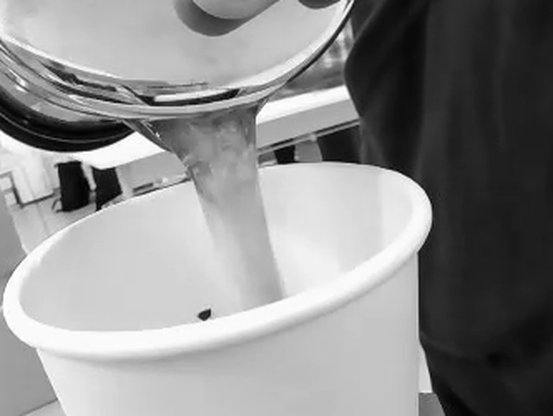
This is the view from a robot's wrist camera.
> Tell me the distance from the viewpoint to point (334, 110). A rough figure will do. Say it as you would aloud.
seventy-two inches
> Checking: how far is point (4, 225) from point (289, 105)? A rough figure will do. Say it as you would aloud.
fifty-five inches
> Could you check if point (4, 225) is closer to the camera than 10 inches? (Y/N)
N
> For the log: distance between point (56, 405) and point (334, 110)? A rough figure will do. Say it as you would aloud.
fifty-nine inches
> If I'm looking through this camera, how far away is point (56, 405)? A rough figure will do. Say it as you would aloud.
seventeen inches
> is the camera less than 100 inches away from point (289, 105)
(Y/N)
Y
